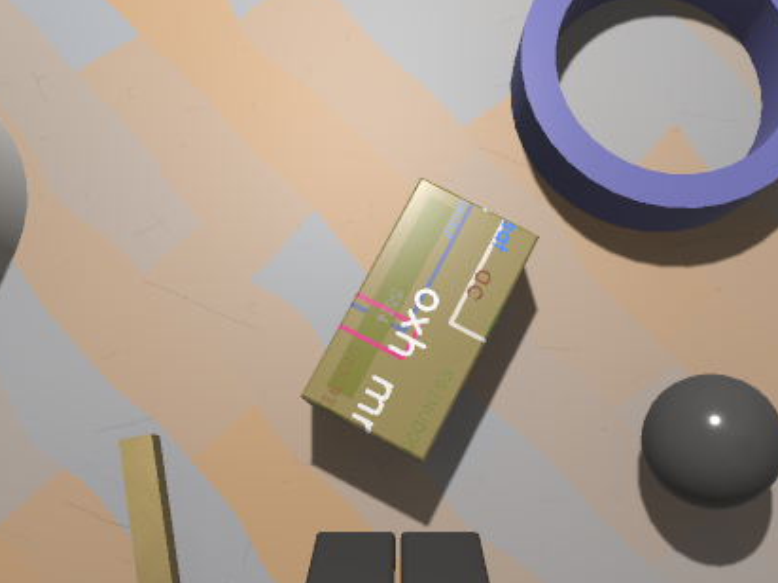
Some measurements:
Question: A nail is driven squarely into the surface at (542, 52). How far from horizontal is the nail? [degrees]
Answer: 90

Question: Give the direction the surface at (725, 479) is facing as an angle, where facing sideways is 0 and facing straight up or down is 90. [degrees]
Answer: 53

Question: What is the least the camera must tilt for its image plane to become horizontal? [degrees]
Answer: 13

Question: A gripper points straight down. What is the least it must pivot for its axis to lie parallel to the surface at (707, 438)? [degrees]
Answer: 65

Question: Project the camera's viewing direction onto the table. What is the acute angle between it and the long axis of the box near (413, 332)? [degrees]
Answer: 30

